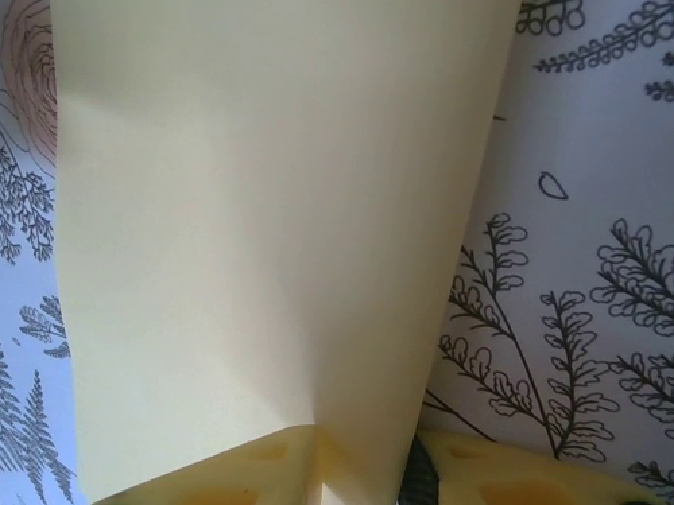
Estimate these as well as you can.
how far between the surface at (250,384) and the sheet @ (268,193)
Measure in cm. Close to 4.0 cm.
Quick one: depth of the sheet @ (268,193)? Measure in cm. I'd say 8.5 cm.
How far into the scene is the surface at (473,309), counting from the camera? Measure in cm. Approximately 7.6 cm.
How far away does the surface at (533,156) sit from the point where this was shot? Measure in cm. Approximately 6.4 cm.
From where the camera stands, is the surface at (250,384) or the surface at (343,171) closer? The surface at (343,171) is in front.
Based on this photo, what's the distance between the surface at (185,112) and the surface at (45,233)? Measure in cm. Roughly 6.1 cm in a straight line.
Camera-to-surface at (185,112) range? Measure in cm. It's about 8.9 cm away.
What's the range from the camera to the surface at (348,404)? Measure in cm. The camera is 9.0 cm from the surface at (348,404).
